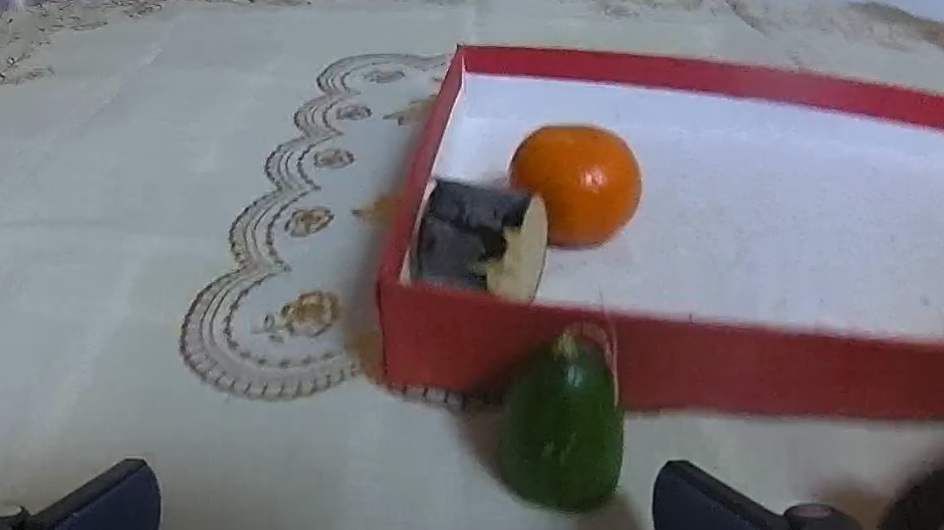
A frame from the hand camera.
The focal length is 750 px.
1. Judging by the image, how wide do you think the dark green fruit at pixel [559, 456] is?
about 2.6 cm
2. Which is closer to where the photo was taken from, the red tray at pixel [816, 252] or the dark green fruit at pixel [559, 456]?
the dark green fruit
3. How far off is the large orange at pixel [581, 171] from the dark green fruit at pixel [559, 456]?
about 10.8 cm
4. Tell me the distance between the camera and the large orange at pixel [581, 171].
about 23.1 cm
